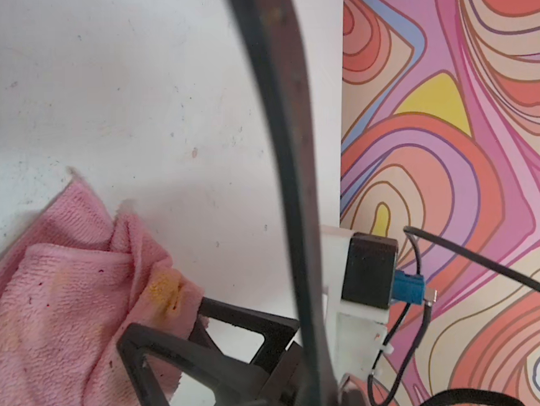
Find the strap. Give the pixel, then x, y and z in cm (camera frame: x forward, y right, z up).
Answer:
[273, 79], at (4.5, 0.1, 1.3)

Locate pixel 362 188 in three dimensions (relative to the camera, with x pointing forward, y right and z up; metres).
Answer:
(0.648, 0.151, 0.023)

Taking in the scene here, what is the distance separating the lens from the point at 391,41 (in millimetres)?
605

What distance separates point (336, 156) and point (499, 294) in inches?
11.42

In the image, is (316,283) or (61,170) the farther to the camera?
(61,170)

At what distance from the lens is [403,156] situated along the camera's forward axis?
23.96 inches

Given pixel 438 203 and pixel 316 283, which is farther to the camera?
pixel 438 203

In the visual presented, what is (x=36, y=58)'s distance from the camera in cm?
22.4

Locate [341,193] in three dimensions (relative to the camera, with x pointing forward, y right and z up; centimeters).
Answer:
(66.8, 12.0, 1.6)

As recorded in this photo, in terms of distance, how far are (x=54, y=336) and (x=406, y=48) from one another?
55.3 cm

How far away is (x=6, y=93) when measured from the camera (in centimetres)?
21.4

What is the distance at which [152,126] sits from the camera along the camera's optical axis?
0.291 m

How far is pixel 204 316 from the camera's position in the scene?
295mm

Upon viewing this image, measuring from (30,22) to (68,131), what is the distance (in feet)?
0.174

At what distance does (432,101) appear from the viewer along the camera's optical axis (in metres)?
0.579

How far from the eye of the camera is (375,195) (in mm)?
637

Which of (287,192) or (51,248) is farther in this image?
(51,248)

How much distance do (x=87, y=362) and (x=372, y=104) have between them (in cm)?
51.3
